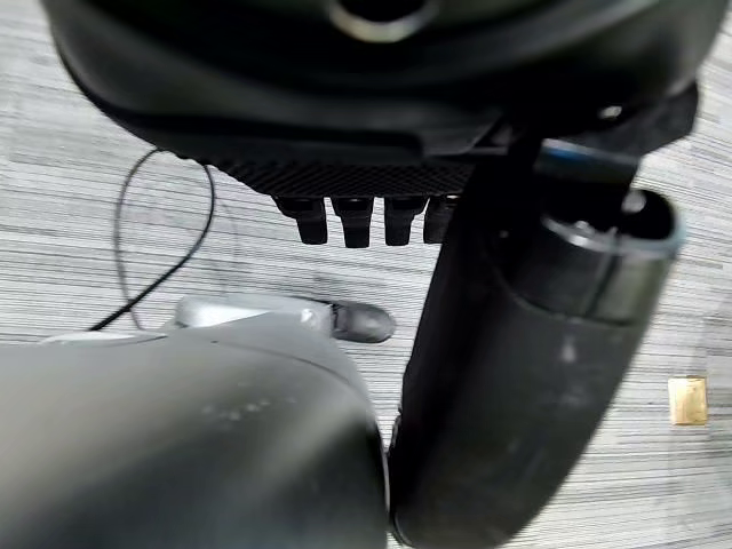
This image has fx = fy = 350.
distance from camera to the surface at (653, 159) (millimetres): 876
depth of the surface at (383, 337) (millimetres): 636
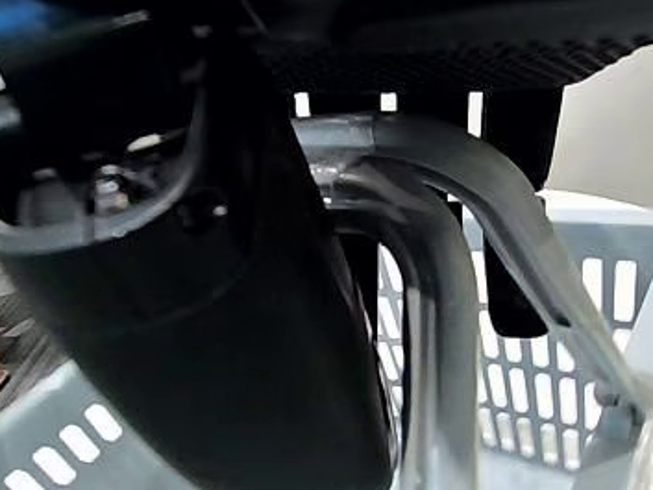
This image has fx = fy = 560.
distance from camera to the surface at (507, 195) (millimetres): 89
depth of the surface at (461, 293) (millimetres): 85
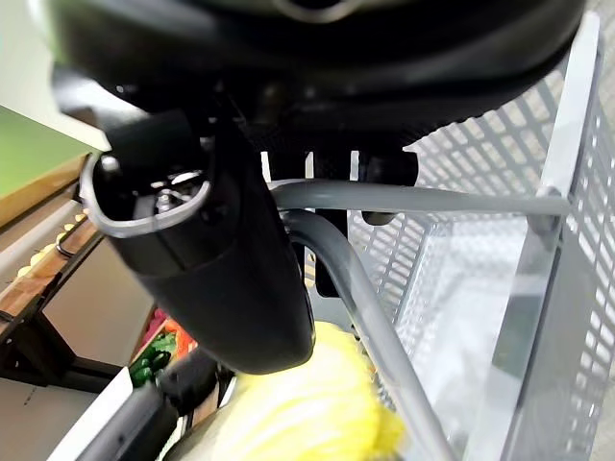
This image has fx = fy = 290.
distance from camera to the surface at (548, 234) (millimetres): 163
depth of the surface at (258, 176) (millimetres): 63
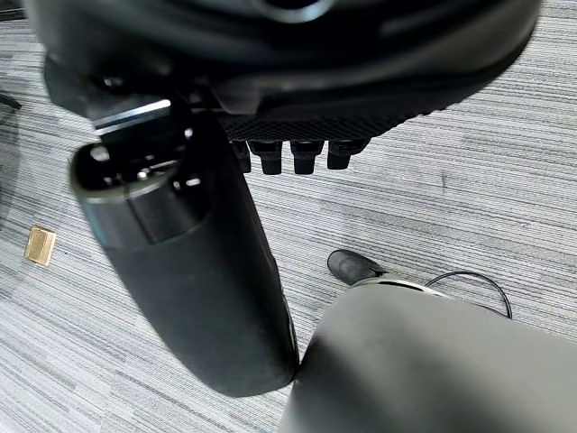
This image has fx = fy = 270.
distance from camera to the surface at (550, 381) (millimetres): 88
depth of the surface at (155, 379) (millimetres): 718
